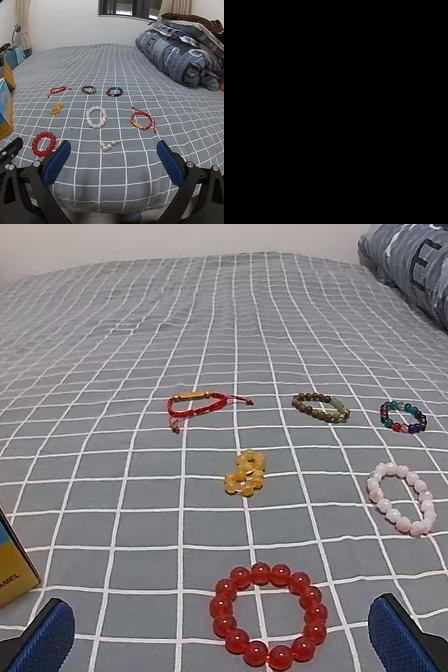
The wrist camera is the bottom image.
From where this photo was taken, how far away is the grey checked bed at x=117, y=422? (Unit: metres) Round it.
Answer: Looks like 0.38 metres.
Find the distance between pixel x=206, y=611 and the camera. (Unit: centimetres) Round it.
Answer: Maybe 20 centimetres.
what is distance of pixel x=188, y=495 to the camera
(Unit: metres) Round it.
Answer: I'd say 0.29 metres.
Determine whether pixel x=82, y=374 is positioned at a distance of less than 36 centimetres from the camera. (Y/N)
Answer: N
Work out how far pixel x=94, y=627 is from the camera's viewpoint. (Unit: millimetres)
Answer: Maybe 190 millimetres.
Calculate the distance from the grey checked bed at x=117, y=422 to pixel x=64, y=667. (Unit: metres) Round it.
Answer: Somewhere around 0.26 metres.
